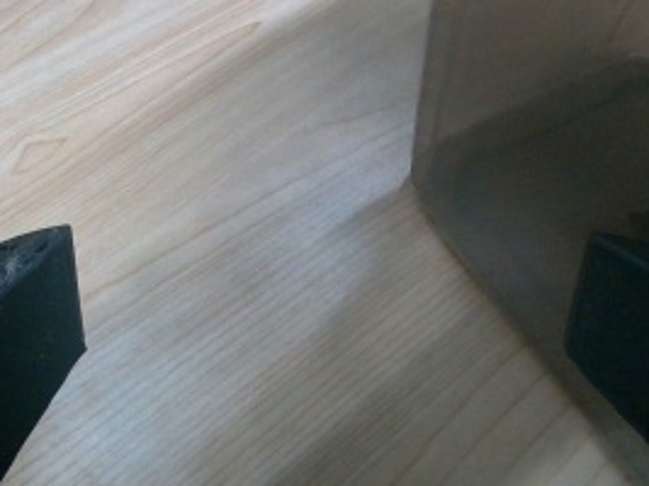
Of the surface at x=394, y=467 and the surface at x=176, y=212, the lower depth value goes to the surface at x=394, y=467.
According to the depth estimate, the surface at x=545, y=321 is 14.8 cm from the camera.
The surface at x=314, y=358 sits 14.8 cm from the camera.
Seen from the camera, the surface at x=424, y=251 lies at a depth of 16.6 cm.
